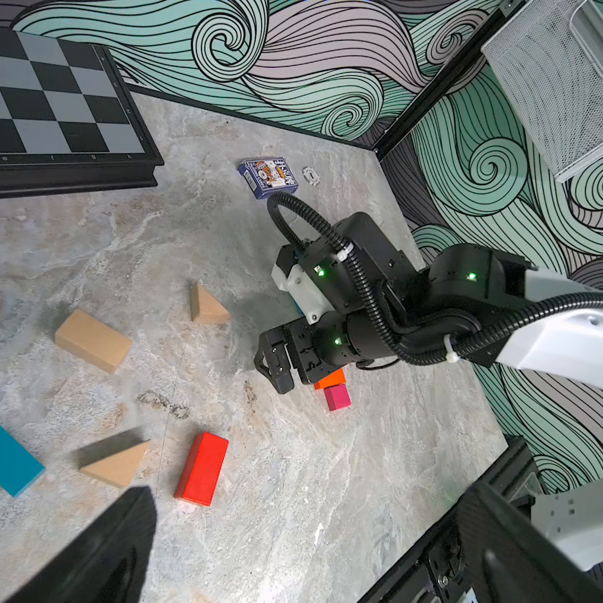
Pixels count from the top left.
the red block @ (206,457) side-to-side offset ... Left: 10 centimeters
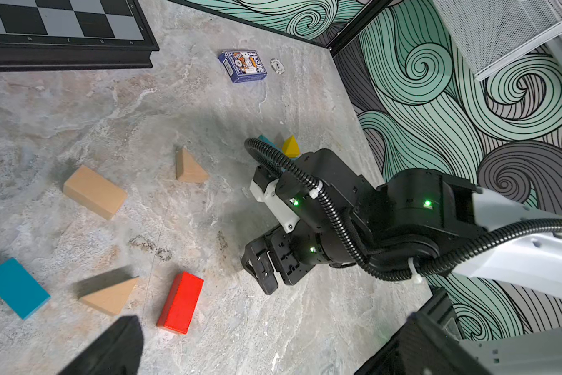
the teal block @ (9,280) side-to-side offset ... Left: 24 centimeters
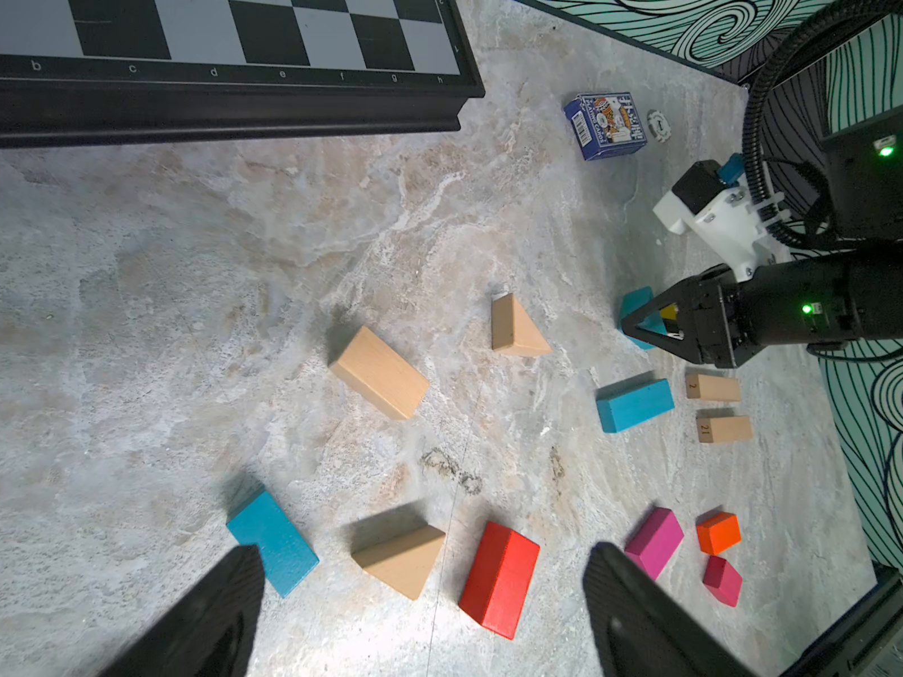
the pink cube @ (651,548) side-to-side offset ... Right: 20 centimeters
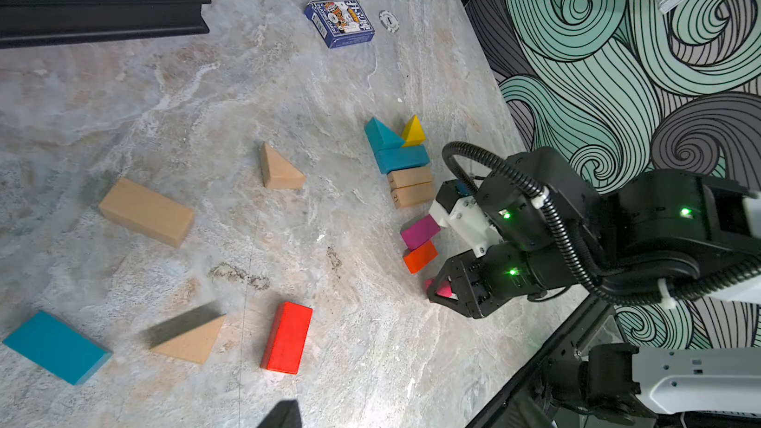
the red block @ (282,357) side-to-side offset ... Left: 11 centimeters
